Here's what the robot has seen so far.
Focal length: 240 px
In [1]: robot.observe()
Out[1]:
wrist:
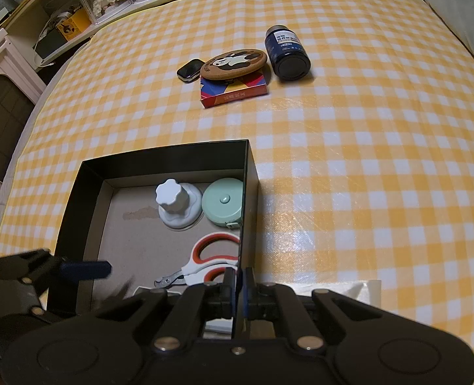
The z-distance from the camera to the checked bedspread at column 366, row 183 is 22.8 cm.
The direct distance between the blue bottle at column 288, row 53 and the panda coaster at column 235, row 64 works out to 7.4 cm.
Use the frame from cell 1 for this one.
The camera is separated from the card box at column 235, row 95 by 30.7 cm.
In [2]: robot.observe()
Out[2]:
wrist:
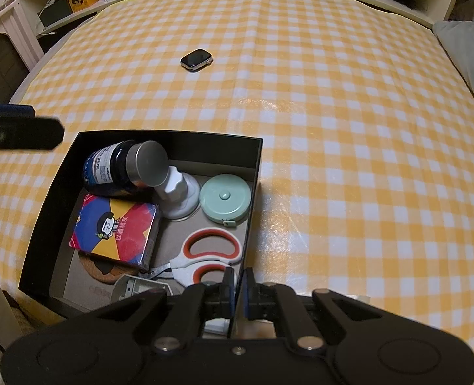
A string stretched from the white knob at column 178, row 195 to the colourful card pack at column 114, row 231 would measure 7.0 cm.
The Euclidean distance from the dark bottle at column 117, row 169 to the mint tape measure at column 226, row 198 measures 10.3 cm.
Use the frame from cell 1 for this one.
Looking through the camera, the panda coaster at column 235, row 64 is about 30.2 cm away.
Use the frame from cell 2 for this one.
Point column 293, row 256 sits 21.5 cm from the camera.
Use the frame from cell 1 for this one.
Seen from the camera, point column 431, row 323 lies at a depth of 15.0 cm.
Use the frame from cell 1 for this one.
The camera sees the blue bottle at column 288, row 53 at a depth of 26.8 cm.
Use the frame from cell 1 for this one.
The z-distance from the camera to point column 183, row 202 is 23.5 cm.
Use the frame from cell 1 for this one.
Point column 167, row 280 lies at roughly 22.2 cm from the camera.
